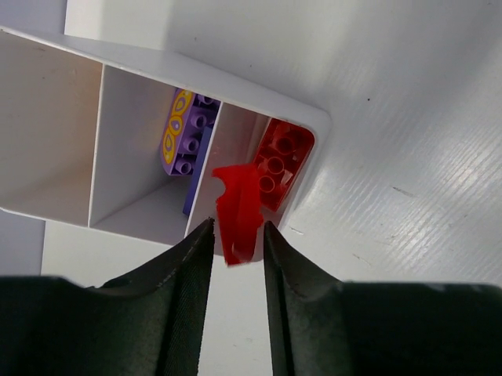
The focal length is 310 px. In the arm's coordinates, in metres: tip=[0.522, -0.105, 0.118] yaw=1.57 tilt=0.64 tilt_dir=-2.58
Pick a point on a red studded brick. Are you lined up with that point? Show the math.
Red studded brick: at (278, 160)
Where the gripper would land if it went straight down: (237, 226)
Error right in the picture ≈ 0.001 m
Error up in the picture ≈ 0.018 m
Picture right, in the arm's axes = (cos(yaw), sin(yaw)) = (cos(1.57), sin(1.57)) = (0.001, 1.000)
Picture up, in the arm's axes = (-sin(yaw), cos(yaw)) = (-1.000, 0.001)
Move = error right × picture right + error up × picture up = 0.001 × (0.001, 1.000) + 0.018 × (-1.000, 0.001) = (-0.018, 0.001) m
Goal = tip + move = (0.522, -0.105) + (-0.018, 0.001) = (0.504, -0.104) m
Distance to move = √((-0.018)² + 0.001²) = 0.018 m
Lined up (within 0.02 m)? 0.018 < 0.02, so yes
